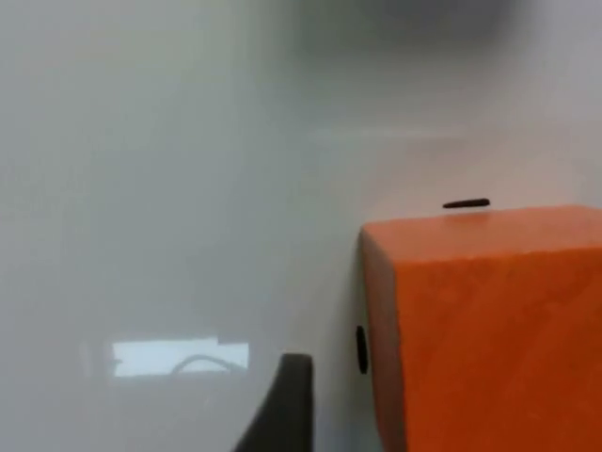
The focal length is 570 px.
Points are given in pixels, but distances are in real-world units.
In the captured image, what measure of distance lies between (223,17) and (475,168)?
6.6 centimetres

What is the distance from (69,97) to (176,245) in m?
0.04

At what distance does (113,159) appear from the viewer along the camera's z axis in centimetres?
13.1

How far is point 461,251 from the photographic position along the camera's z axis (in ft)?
0.28

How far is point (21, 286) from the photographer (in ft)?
0.44

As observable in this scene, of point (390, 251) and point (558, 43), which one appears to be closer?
point (390, 251)

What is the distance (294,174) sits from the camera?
132 mm

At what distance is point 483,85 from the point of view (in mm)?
130

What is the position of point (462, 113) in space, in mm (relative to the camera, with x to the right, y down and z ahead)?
(37, -29, 130)

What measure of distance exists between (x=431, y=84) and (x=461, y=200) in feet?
0.09

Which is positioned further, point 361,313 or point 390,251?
point 361,313

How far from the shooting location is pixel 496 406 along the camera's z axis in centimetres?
8.3

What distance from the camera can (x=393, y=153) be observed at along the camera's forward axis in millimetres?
131

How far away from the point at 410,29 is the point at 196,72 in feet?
0.16

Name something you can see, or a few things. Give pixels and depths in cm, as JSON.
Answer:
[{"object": "orange cube", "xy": [484, 329], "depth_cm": 8.2}]

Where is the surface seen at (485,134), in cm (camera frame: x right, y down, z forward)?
(4.2, -2.5, 13.1)

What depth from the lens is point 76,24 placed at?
0.415 feet
